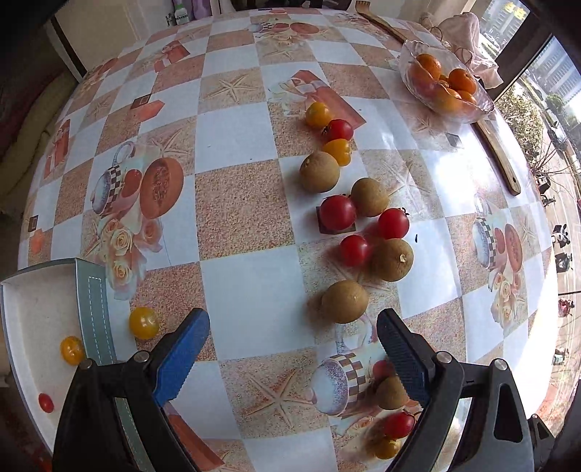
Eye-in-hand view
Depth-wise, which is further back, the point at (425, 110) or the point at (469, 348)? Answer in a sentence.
Between the point at (469, 348) and the point at (425, 110), the one that lies farther from the camera is the point at (425, 110).
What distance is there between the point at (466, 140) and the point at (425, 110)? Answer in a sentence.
The Euclidean distance from the point at (466, 140) to the point at (425, 110) measures 6 cm.
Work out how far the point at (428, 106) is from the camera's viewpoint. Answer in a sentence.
From where the picture was taken, the point at (428, 106) is about 18 cm away.
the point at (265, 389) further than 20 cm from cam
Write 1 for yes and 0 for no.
0
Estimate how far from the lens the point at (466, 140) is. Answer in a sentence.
The point at (466, 140) is at a depth of 18 cm.
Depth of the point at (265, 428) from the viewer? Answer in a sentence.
From the viewpoint of this photo, the point at (265, 428) is 12 cm away.
